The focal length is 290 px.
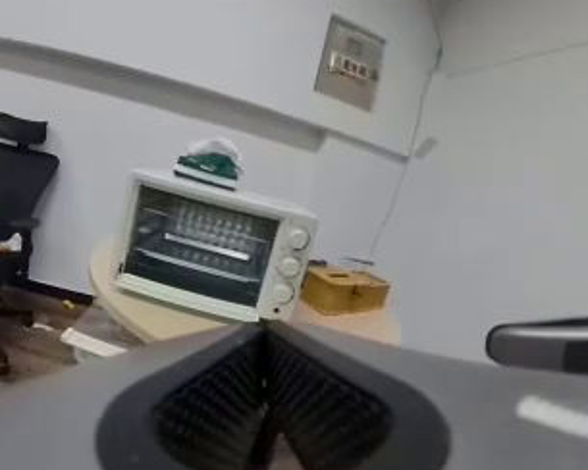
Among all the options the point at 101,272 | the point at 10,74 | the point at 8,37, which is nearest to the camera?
the point at 101,272

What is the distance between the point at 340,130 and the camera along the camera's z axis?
5.673ft

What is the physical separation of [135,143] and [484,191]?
1933mm

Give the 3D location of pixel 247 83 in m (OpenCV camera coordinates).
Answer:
(-0.242, -0.830, 1.444)

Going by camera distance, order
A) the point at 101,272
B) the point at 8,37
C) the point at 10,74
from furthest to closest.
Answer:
1. the point at 10,74
2. the point at 8,37
3. the point at 101,272

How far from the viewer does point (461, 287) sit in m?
1.47

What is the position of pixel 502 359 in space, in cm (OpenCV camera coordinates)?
(12.9, 8.0, 16.2)

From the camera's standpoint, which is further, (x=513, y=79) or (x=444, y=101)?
(x=444, y=101)

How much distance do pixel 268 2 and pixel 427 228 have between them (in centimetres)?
165.2

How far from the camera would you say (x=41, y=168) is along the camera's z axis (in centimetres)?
117.1

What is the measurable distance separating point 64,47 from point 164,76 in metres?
0.58

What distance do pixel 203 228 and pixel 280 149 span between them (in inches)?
41.44

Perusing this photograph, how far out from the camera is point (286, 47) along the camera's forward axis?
1469 mm

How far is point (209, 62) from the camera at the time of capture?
4.383ft

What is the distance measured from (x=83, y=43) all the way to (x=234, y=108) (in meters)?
0.92

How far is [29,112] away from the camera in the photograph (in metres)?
1.13

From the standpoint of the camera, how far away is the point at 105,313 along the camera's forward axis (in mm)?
492

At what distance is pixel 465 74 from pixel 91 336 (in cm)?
228.7

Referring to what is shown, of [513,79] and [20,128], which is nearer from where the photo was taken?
[20,128]

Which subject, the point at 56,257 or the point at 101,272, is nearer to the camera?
the point at 101,272

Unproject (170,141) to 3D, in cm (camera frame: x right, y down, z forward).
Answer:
(-69.1, -51.8, 148.0)

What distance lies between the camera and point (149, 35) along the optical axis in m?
1.18

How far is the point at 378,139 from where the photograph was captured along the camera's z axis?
6.071ft
